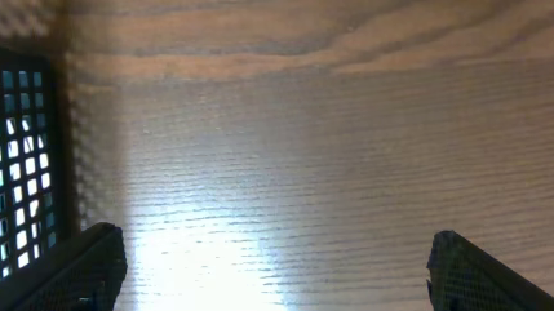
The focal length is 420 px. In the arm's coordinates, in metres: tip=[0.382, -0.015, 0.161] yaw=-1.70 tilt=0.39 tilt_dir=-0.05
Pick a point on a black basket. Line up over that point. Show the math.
Black basket: at (21, 173)
Going straight down, the gripper lands at: (284, 152)
Gap right in the picture ≈ -0.138 m
Gap up in the picture ≈ -0.006 m
Picture right, in the arm's axes = (cos(yaw), sin(yaw)) = (cos(-1.70), sin(-1.70)) = (-0.129, -0.992)
Picture up, in the arm's axes = (-sin(yaw), cos(yaw)) = (0.992, -0.129)
Move = gap right * picture right + gap up * picture up = -0.138 * (-0.129, -0.992) + (-0.006) * (0.992, -0.129) = (0.012, 0.138) m
Target = tip + move = (0.382, -0.015) + (0.012, 0.138) = (0.394, 0.123) m
Length of the move = sqrt(0.012^2 + 0.138^2) = 0.139 m
Already lined up (within 0.02 m)? 0.139 >= 0.02, so no
